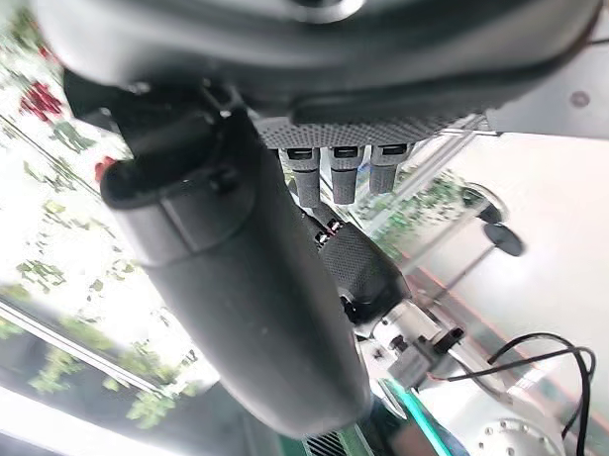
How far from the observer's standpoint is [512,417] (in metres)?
0.27

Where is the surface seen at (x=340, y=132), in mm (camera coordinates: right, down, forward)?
(10, -26, 80)

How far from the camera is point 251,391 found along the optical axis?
0.08 meters

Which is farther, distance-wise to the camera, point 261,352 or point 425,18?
point 261,352

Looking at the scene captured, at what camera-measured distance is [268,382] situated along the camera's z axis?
0.249 ft

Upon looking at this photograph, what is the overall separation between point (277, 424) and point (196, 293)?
0.180ft

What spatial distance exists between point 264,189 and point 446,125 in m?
0.05

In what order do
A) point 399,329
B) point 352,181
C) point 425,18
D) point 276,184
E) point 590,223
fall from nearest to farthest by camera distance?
point 425,18 < point 276,184 < point 352,181 < point 399,329 < point 590,223

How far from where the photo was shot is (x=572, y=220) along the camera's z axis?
1106 millimetres

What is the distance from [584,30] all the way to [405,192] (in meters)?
1.13

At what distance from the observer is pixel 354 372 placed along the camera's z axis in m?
0.09

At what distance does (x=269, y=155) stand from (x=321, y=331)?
0.161 feet

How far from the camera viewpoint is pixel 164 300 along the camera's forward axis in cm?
7.1

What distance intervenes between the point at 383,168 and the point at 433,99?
0.311 feet

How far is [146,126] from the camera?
0.06 metres

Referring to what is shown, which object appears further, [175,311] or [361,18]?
[175,311]

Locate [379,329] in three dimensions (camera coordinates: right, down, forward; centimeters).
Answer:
(7.5, 10.0, 29.3)

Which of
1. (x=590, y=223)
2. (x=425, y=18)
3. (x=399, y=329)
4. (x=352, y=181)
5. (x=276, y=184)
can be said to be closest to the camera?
(x=425, y=18)

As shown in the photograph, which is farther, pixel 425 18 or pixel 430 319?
pixel 430 319

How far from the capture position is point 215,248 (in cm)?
6.1

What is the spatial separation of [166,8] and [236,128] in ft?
0.07

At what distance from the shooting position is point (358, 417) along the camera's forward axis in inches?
3.92

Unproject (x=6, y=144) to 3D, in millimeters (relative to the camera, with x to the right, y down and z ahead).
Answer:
(-758, -212, 769)
